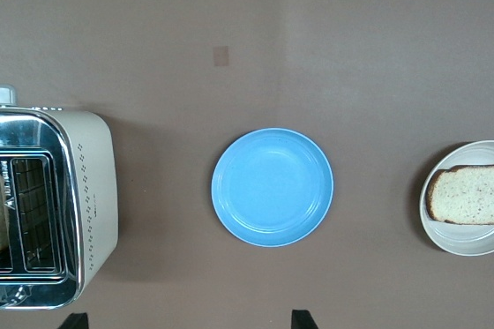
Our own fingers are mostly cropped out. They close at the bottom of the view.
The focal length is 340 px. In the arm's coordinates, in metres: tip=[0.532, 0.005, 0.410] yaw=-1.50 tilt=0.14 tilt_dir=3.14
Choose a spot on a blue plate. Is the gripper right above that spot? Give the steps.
Blue plate: at (273, 177)
Going straight down, the gripper lands at: (210, 169)
Gap right in the picture ≈ 0.105 m
Gap up in the picture ≈ -0.014 m
Picture right, in the arm's axes = (cos(yaw), sin(yaw)) = (cos(-1.50), sin(-1.50)) = (0.071, -0.997)
Picture up, in the arm's axes = (-sin(yaw), cos(yaw)) = (0.997, 0.071)
Move = gap right × picture right + gap up × picture up = 0.105 × (0.071, -0.997) + (-0.014) × (0.997, 0.071) = (-0.007, -0.106) m
Target = tip + move = (0.532, 0.005) + (-0.007, -0.106) = (0.525, -0.101) m
Distance to move = √((-0.007)² + (-0.106)²) = 0.106 m
Lined up (within 0.02 m)? 0.106 ≥ 0.02, so no
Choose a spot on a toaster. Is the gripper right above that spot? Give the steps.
Toaster: at (51, 153)
Going straight down, the gripper lands at: (210, 169)
Gap right in the picture ≈ -0.175 m
Gap up in the picture ≈ 0.053 m
Picture right, in the arm's axes = (cos(yaw), sin(yaw)) = (cos(-1.50), sin(-1.50)) = (0.071, -0.997)
Picture up, in the arm's axes = (-sin(yaw), cos(yaw)) = (0.997, 0.071)
Move = gap right × picture right + gap up × picture up = -0.175 × (0.071, -0.997) + 0.053 × (0.997, 0.071) = (0.040, 0.178) m
Target = tip + move = (0.532, 0.005) + (0.040, 0.178) = (0.572, 0.183) m
Distance to move = √(0.040² + 0.178²) = 0.182 m
Lined up (within 0.02 m)? 0.182 ≥ 0.02, so no
